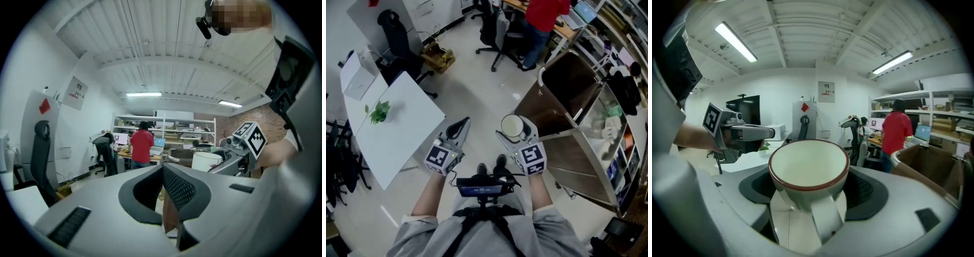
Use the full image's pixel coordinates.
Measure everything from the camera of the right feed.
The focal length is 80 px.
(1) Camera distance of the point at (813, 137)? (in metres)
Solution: 1.718 metres.
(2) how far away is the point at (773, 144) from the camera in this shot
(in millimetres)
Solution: 1111 millimetres.
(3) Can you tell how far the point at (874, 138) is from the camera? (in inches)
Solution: 54.3 inches.
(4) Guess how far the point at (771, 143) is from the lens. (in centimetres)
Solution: 112.1 centimetres.
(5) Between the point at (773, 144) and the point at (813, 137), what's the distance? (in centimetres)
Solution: 88.3 centimetres.
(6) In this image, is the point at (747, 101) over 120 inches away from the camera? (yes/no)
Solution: No.
